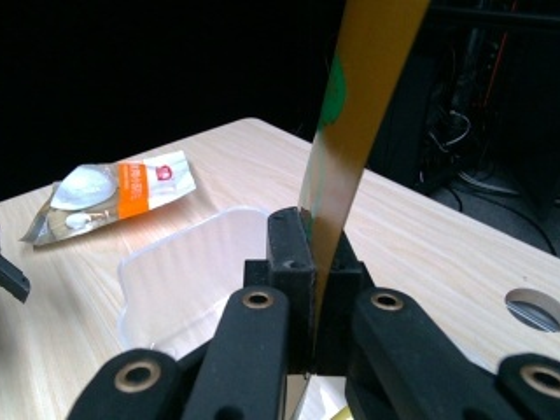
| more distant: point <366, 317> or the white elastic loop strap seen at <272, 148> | White elastic loop strap not visible |
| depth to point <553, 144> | 1.281m |
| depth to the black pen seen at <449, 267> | Not in this picture |
